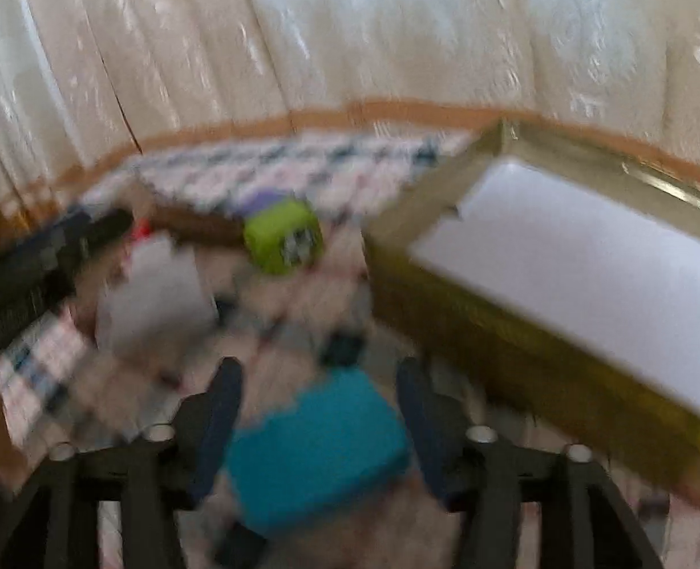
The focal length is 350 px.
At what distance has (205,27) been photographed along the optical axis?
0.999 ft

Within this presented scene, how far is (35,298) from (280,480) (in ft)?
0.345

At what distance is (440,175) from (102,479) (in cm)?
21.7

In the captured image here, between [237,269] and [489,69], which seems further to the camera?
[489,69]

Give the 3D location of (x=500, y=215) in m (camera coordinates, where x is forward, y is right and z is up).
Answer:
(0.225, 0.105, 0.047)

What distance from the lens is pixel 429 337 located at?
0.160m

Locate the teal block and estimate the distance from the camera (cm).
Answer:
[320, 452], 11.0 cm

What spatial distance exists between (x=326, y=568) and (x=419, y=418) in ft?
0.255

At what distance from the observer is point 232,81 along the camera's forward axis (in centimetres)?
36.7

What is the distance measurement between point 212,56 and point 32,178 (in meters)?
0.723

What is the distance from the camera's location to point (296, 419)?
0.119 meters

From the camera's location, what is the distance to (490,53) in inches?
10.23

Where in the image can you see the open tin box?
(513,366)

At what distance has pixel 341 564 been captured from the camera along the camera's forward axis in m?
0.103

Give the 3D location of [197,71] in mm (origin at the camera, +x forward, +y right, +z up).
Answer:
(369, -196, 283)

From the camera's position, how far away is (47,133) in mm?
474

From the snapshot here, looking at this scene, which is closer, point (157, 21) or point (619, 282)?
point (619, 282)

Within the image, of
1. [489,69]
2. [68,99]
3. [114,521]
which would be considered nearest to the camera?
[114,521]

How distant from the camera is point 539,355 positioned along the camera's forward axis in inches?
4.46
